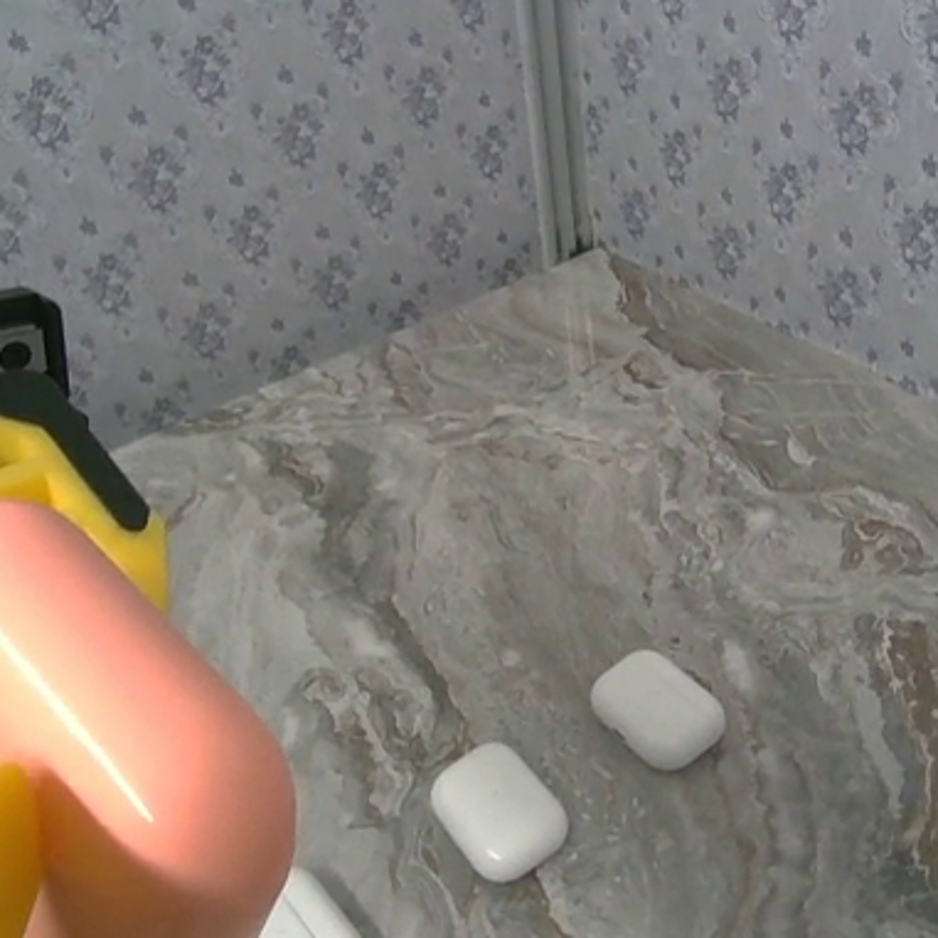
Width of the white cases please.
=> Probably around 4.4 centimeters.
